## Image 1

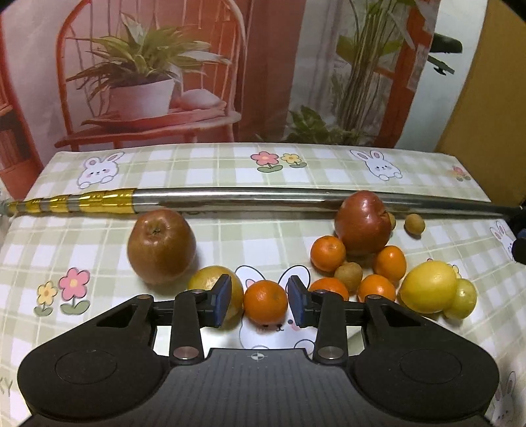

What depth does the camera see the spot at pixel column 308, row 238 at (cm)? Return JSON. {"result_cm": 25.9}
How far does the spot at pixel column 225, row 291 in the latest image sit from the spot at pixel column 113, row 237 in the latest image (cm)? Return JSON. {"result_cm": 18.3}
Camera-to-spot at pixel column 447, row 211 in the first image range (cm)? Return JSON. {"result_cm": 29.4}
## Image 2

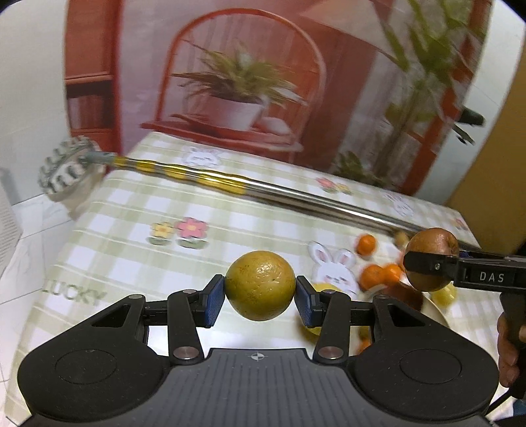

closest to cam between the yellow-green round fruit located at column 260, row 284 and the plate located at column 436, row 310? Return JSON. {"result": "yellow-green round fruit"}
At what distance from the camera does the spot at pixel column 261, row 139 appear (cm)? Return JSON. {"result_cm": 64.9}
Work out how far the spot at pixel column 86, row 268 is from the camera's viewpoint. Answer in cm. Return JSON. {"result_cm": 23.6}
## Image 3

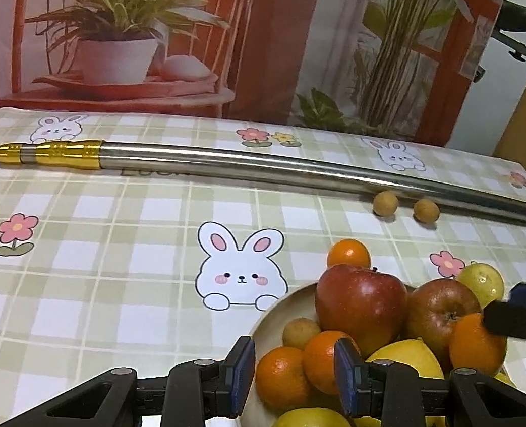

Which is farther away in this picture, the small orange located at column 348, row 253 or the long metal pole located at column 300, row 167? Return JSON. {"result": "long metal pole"}
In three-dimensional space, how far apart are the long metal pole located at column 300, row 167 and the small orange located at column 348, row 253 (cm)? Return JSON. {"result_cm": 12.2}
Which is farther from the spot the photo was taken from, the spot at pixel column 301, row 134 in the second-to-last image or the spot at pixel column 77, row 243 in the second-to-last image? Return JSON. {"result": "spot at pixel column 301, row 134 in the second-to-last image"}
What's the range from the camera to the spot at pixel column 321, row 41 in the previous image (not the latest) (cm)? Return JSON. {"result_cm": 45.6}
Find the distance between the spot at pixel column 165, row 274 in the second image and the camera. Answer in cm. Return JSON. {"result_cm": 26.4}
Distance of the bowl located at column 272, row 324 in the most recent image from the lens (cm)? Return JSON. {"result_cm": 22.7}
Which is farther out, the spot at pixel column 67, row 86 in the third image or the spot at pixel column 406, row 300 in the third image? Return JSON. {"result": "spot at pixel column 67, row 86 in the third image"}
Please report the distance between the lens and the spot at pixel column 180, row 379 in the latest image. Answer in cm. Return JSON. {"result_cm": 8.9}
